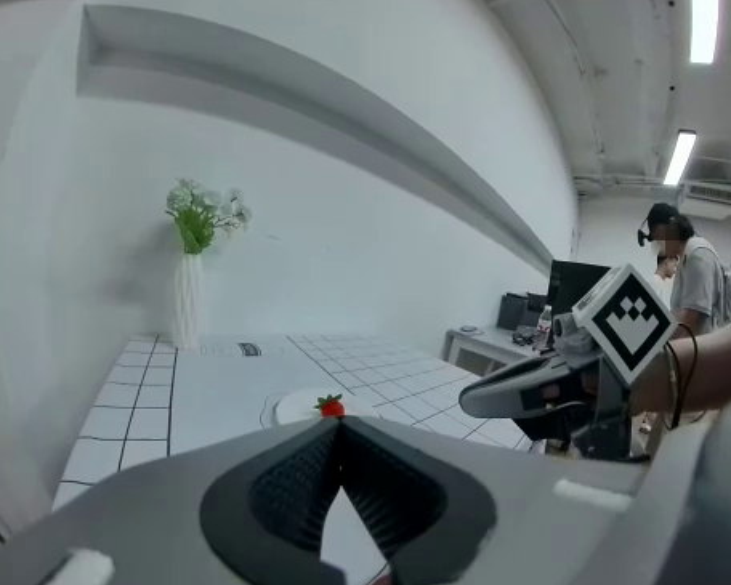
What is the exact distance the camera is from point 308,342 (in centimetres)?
62.2

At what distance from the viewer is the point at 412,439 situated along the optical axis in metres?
0.082

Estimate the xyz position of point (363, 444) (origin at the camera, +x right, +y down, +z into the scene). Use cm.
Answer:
(0.0, 5.9, 8.4)

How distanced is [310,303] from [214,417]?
41.2 cm

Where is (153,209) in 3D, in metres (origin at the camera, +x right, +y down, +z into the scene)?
(-0.435, -0.180, 0.383)

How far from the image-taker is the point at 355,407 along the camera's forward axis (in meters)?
0.374

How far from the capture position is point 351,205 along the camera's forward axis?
664 mm

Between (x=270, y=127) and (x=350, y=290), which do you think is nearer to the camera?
(x=270, y=127)

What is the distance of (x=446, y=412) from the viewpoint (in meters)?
0.412

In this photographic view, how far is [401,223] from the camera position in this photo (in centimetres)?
78.0

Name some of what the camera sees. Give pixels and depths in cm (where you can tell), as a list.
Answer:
- person [691, 271]
- strawberry [331, 407]: 33.5 cm

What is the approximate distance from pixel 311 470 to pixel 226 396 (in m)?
0.327

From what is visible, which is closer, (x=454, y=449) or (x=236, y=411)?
(x=454, y=449)

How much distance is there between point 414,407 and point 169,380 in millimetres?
428

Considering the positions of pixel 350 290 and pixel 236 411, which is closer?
pixel 236 411

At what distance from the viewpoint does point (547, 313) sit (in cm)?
80.1

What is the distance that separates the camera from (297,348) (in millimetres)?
566

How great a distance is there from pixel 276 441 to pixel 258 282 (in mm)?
540
